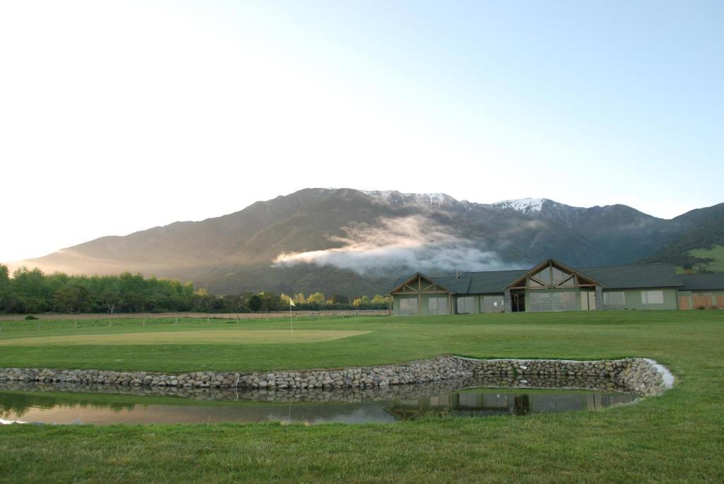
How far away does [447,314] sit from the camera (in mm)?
56844

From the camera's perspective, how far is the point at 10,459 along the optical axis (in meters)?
7.44

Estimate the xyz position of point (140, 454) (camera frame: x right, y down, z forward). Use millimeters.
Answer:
(-3311, 3179, 7785)

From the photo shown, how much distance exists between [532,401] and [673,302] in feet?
145

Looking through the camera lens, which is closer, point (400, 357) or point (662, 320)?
point (400, 357)

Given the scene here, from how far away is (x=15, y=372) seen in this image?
23641 millimetres

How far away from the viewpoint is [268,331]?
3700 cm

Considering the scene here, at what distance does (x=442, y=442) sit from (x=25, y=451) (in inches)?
252

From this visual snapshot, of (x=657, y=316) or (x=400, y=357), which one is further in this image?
(x=657, y=316)

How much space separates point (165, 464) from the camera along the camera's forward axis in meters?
7.37

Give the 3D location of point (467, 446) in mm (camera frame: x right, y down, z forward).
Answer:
(1670, 3228, 8234)

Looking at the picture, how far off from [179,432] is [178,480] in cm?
311

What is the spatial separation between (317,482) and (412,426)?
3.66 meters

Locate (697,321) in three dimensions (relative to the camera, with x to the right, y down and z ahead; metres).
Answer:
(26.05, 6.15, 40.47)

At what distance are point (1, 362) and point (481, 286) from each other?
46362 mm

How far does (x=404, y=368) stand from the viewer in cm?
2189

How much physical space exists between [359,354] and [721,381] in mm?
13902

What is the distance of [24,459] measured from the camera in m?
7.45

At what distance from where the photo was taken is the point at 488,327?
3853 centimetres

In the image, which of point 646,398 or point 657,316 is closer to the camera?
point 646,398

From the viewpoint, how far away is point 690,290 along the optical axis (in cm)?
5603

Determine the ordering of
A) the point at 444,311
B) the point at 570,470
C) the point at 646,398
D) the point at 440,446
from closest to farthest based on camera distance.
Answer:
the point at 570,470 → the point at 440,446 → the point at 646,398 → the point at 444,311

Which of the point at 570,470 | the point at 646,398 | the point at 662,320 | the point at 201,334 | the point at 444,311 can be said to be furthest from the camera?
the point at 444,311
